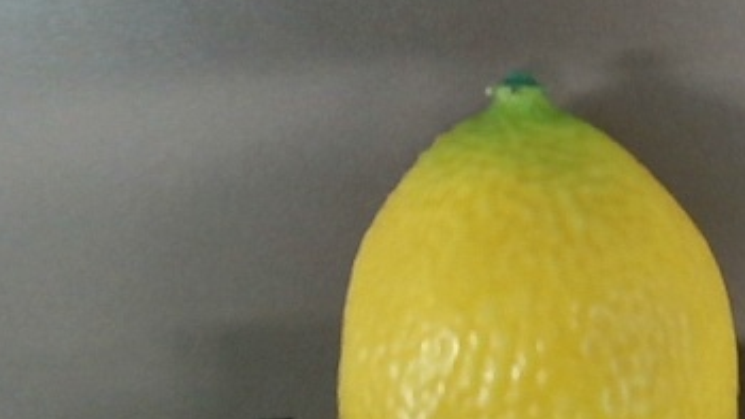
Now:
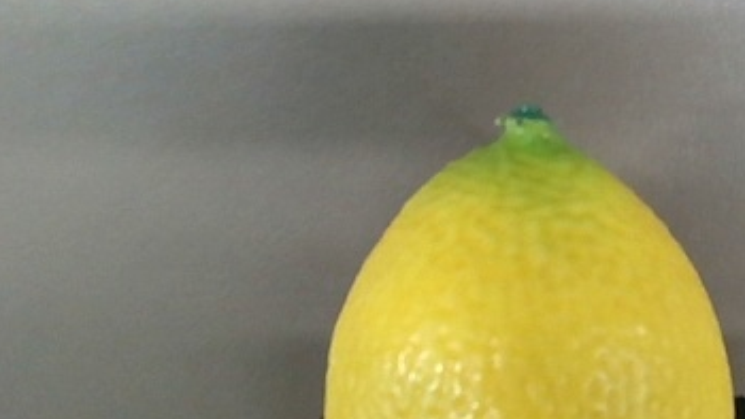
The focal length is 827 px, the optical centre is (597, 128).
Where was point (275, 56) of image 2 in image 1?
[1, 343]
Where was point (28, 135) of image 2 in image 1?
out of view
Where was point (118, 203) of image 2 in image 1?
out of view
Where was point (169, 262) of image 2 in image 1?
out of view
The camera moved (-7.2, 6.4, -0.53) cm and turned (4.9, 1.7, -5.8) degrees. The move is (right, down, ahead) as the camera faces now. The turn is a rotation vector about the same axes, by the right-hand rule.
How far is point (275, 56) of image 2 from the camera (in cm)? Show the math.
In image 1: (1, 343)
Lens distortion: too large to triangulate
Depth ≈ 17.6 cm
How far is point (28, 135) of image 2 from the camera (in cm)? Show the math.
In image 1: out of view, so can't triangulate
Depth ≈ 18.3 cm
